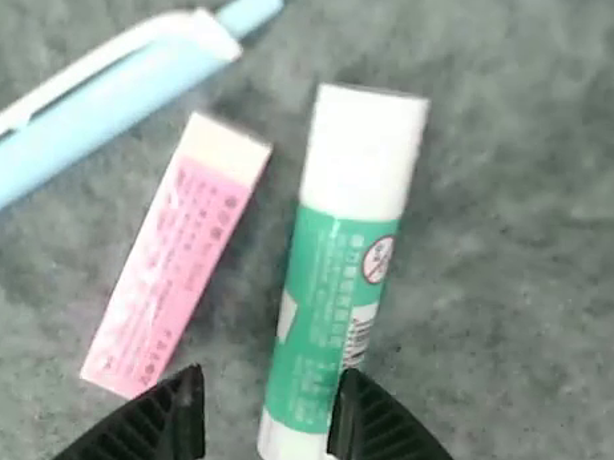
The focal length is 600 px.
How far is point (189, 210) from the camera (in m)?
0.111
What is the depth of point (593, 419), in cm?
14.5
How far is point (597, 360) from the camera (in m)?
0.138
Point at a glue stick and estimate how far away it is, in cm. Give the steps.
Pixel: (342, 269)
Edges: (286, 272), (382, 292)
Apparent size = √((382 - 286)² + (292 - 272)²) = 98 px
Physical size ≈ 2.0 cm
Depth = focal length × physical size / apparent size = 600 × 2.0 / 98 = 12.2 cm
